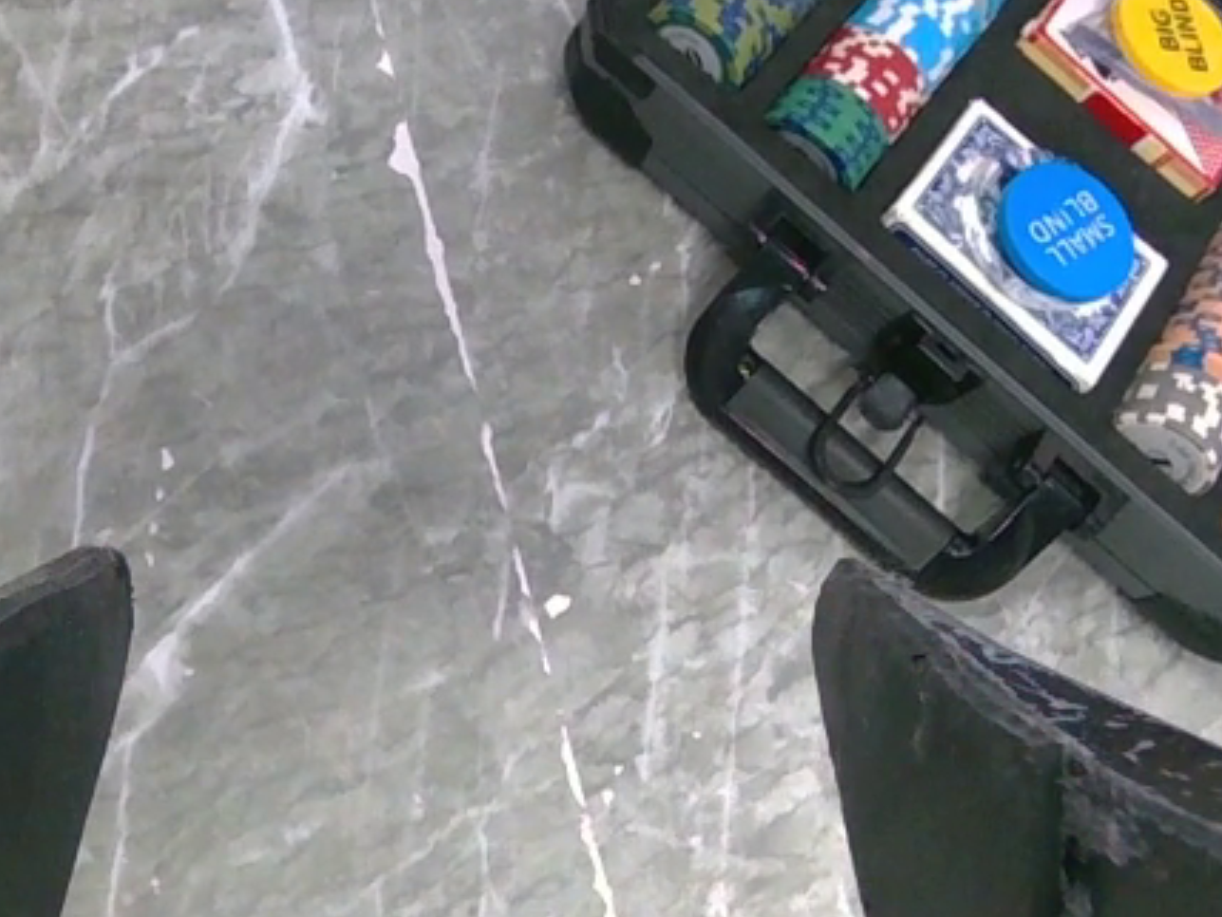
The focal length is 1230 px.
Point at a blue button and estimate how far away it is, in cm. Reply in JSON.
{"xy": [1066, 243], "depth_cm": 40.0}
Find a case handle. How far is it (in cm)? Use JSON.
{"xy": [958, 562], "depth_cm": 41.2}
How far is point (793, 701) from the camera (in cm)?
40.4
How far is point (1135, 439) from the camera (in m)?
0.410
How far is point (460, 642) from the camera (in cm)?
37.9
